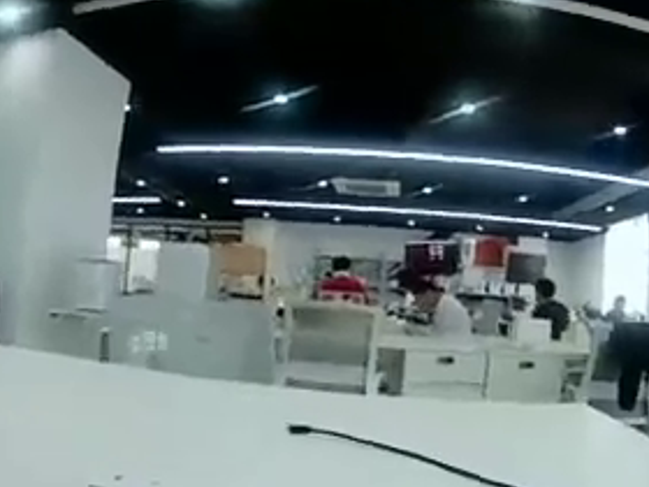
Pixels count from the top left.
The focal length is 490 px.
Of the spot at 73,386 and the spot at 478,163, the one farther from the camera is the spot at 478,163.
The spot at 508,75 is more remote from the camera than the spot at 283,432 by 3.03 m.
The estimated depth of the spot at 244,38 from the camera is 3.49 m.
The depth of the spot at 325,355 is 2.26 m.
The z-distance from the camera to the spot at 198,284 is 2.38 m.
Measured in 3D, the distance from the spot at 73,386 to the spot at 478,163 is 4.78 m.
